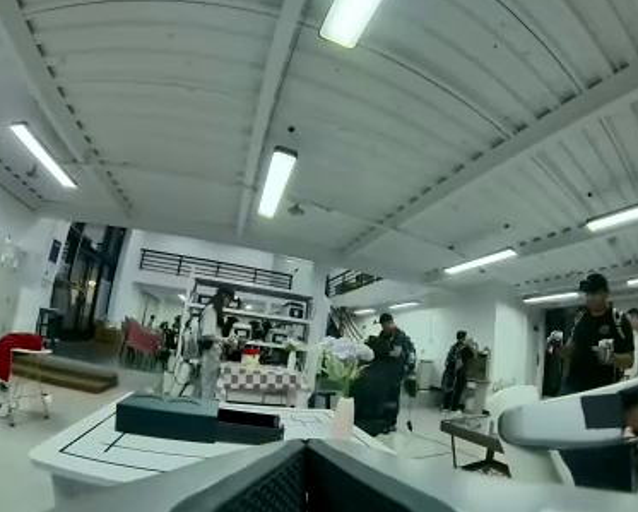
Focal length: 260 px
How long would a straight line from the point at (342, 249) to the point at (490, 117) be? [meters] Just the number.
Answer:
3.4
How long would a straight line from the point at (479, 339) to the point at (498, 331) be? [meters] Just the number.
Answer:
0.5
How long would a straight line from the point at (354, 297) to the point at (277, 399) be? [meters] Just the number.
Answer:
3.0
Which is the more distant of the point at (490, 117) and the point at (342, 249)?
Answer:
point at (342, 249)
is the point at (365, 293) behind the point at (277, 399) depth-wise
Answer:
yes
